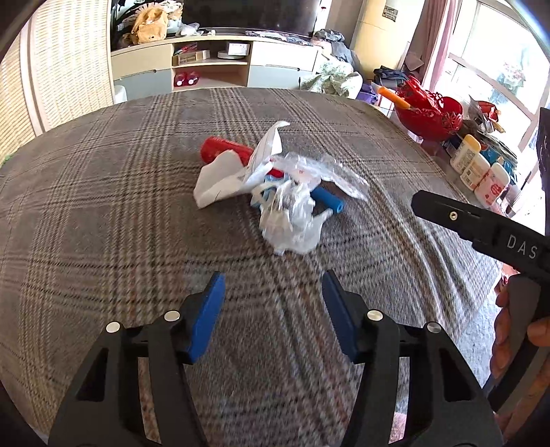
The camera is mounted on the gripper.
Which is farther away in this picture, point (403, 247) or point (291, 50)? point (291, 50)
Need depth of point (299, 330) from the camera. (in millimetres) 126
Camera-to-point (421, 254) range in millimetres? 182
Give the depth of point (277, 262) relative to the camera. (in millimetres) 155
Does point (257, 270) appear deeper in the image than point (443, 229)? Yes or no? No.
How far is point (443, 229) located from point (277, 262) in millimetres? 233
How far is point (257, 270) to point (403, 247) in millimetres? 147
